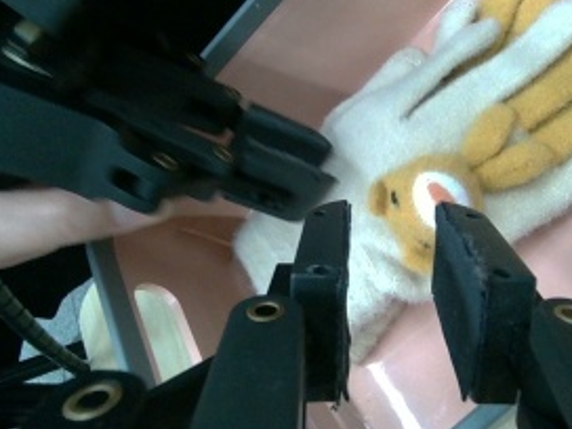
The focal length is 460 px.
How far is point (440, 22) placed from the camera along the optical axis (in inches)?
8.90

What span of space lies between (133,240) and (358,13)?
0.533 ft

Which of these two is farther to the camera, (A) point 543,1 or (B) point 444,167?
(A) point 543,1

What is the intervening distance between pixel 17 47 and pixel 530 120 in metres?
0.175

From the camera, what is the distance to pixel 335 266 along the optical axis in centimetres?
7.7

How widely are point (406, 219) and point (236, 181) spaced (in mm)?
64

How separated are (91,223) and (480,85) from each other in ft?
0.515

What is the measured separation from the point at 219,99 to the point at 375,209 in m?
0.077

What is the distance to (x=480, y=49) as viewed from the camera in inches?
7.42

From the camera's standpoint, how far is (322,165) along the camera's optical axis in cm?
20.2

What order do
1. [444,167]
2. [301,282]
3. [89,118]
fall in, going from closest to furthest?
1. [301,282]
2. [89,118]
3. [444,167]

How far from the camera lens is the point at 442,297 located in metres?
0.097

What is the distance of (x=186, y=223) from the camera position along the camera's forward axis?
0.868 feet

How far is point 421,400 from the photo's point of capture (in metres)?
0.195

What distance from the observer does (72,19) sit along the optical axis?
4.90 inches

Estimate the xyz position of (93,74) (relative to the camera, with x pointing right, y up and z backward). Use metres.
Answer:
(-0.064, 0.047, -0.161)

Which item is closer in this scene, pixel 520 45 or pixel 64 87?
pixel 64 87

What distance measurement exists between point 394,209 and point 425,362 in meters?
0.076

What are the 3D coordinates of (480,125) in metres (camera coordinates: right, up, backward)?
(0.079, 0.036, -0.176)

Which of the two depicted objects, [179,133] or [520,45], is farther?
[520,45]

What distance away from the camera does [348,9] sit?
0.738 ft

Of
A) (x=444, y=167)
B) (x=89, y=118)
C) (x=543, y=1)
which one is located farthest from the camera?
(x=543, y=1)

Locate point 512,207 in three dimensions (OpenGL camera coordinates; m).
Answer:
(0.088, 0.003, -0.168)
